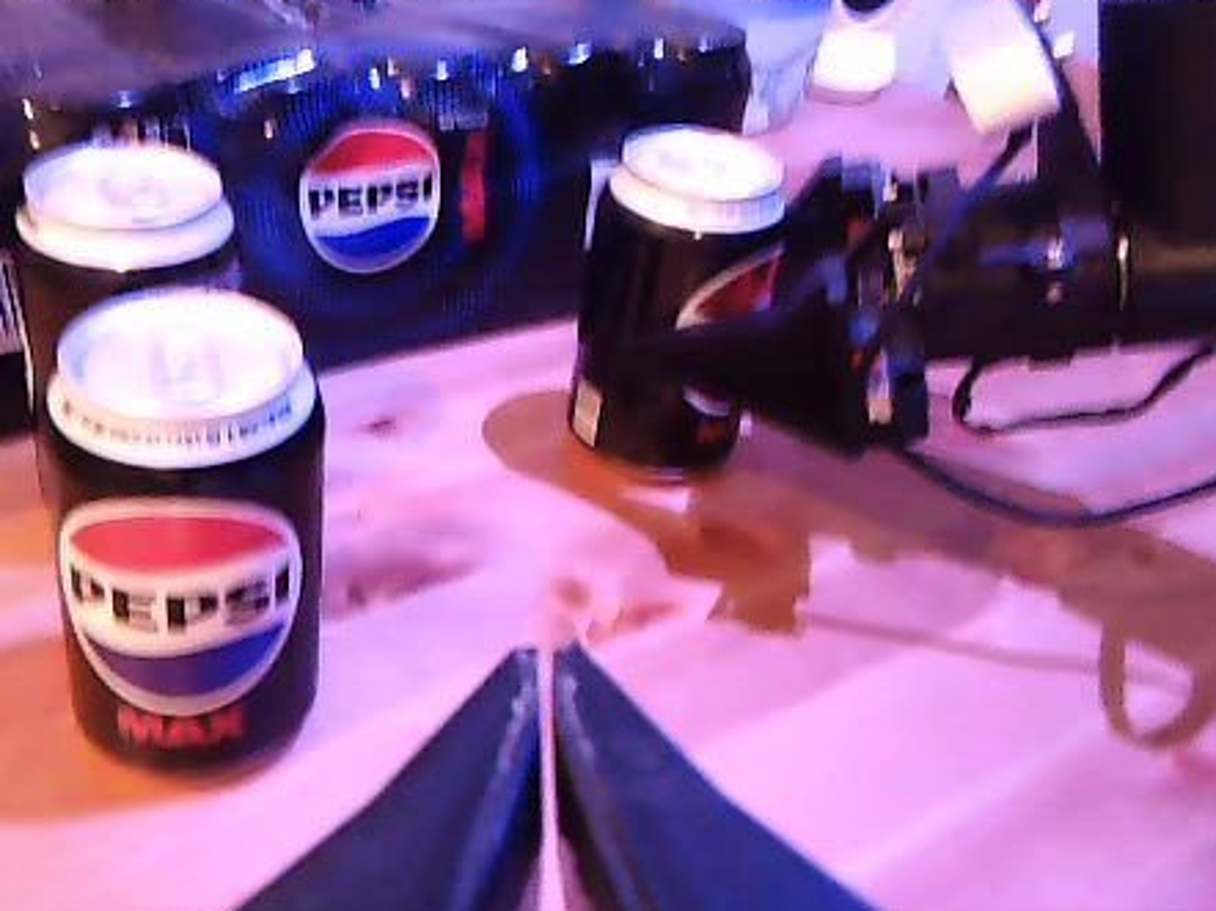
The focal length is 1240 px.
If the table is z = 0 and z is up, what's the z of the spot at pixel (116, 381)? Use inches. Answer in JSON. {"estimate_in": 4.4}
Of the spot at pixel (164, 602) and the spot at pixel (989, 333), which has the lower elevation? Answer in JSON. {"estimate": "spot at pixel (164, 602)"}
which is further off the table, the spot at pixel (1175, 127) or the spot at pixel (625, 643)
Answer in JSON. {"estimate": "spot at pixel (1175, 127)"}
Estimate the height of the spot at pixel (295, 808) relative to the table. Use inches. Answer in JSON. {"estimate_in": 0.0}
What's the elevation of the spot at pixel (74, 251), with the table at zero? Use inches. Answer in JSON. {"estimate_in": 4.1}
